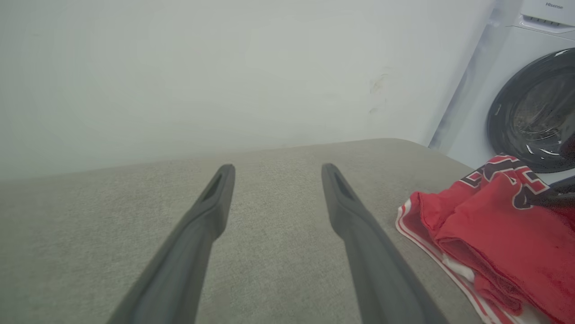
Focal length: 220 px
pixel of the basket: no basket in this image
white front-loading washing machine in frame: true
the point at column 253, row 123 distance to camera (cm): 59.1
